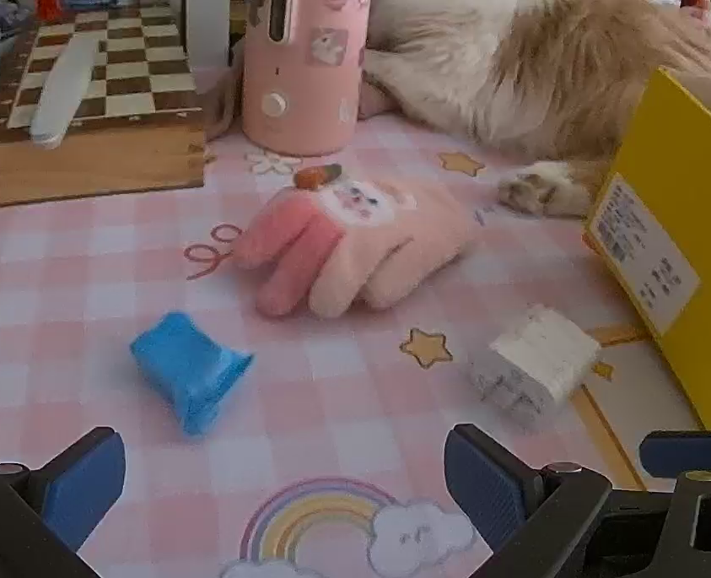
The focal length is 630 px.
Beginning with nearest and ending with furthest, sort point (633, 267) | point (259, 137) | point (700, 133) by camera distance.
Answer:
point (700, 133)
point (633, 267)
point (259, 137)

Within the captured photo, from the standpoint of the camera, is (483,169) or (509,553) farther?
(483,169)

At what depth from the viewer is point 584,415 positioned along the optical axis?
28.7 cm

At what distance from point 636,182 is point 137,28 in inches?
16.25

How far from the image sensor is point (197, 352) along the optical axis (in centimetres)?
25.7

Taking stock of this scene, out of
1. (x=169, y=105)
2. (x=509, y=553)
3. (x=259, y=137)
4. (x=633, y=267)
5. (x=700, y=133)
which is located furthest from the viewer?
(x=259, y=137)

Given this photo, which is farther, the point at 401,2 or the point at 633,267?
the point at 401,2

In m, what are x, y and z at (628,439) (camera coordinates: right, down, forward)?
(0.133, 0.072, 0.279)

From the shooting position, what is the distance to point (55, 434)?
0.24 metres

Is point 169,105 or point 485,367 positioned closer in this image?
point 485,367

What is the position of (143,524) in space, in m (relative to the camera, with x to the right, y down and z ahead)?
(-0.077, 0.088, 0.214)

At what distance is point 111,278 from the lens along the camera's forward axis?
1.026 ft

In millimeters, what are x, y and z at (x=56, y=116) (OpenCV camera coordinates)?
(-173, -101, 328)

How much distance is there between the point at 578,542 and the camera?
0.253ft

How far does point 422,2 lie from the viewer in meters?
0.46

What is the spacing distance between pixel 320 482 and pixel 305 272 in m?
0.10

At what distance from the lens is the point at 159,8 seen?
53.4cm

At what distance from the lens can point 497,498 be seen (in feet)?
0.36

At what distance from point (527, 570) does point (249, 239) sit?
261 millimetres

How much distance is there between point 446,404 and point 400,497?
0.181ft

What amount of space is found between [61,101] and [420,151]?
0.851ft

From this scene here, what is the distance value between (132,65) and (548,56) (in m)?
0.32

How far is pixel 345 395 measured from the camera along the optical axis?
278 millimetres
